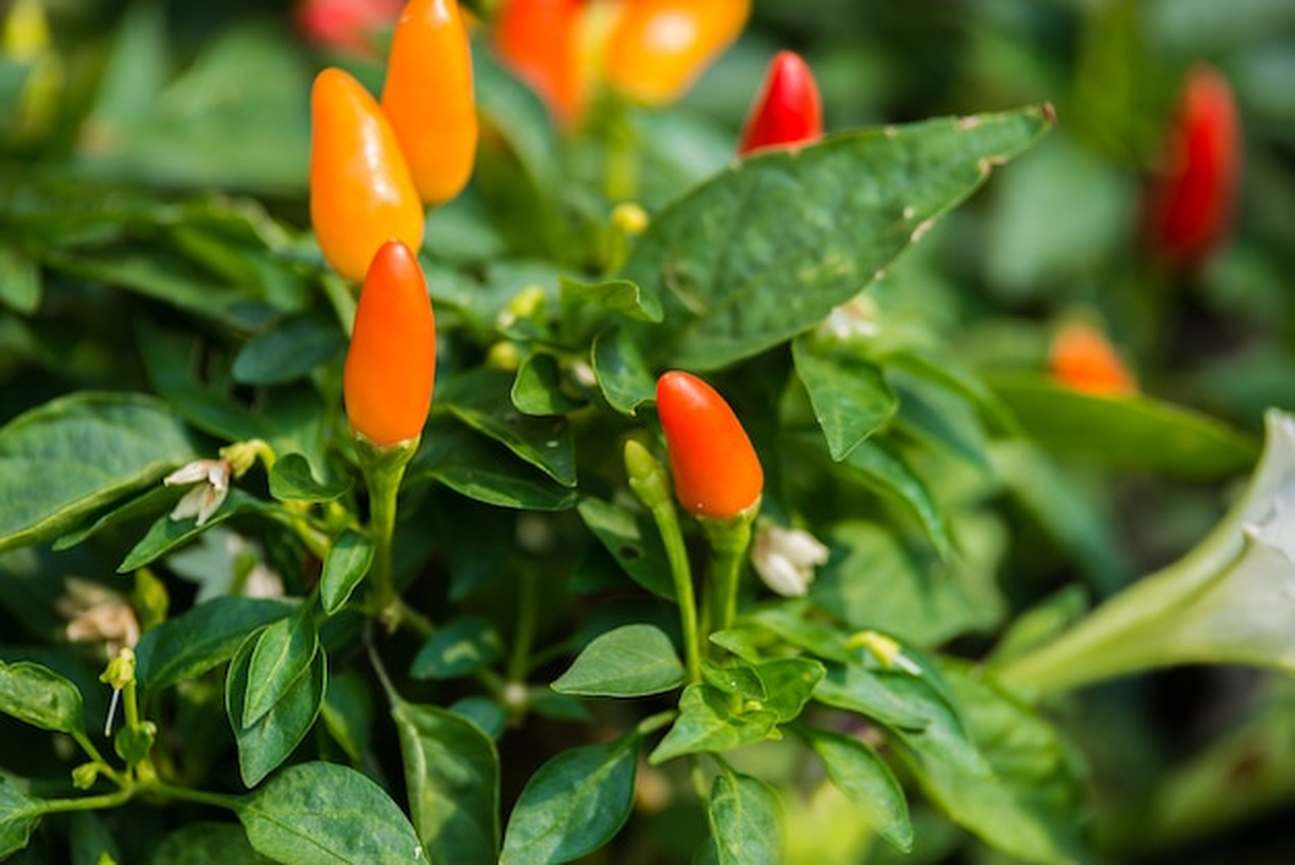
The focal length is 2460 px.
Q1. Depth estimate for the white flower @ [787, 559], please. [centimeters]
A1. 29.3

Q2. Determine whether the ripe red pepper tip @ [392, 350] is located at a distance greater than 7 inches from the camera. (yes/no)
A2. yes

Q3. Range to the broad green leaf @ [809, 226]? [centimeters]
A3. 29.6

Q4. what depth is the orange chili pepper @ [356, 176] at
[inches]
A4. 11.0

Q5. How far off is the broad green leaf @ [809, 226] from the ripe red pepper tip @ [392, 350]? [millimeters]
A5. 58

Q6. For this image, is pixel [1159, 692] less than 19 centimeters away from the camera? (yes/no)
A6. no

